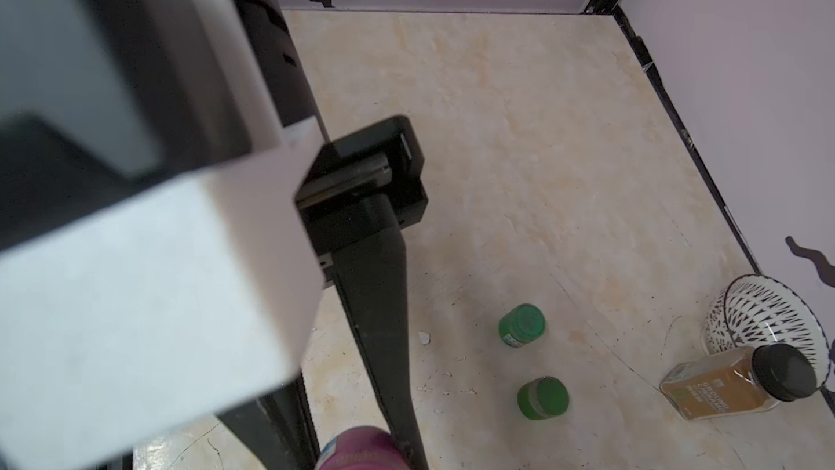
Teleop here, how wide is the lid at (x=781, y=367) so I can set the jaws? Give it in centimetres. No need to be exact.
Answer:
4
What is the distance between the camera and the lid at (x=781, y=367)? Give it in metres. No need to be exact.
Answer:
0.32
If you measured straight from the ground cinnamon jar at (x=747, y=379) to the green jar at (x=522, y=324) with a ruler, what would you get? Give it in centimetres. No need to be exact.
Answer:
18
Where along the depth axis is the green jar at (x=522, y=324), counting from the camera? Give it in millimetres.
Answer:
371
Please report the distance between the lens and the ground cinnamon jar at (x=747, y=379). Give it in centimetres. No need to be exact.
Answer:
33
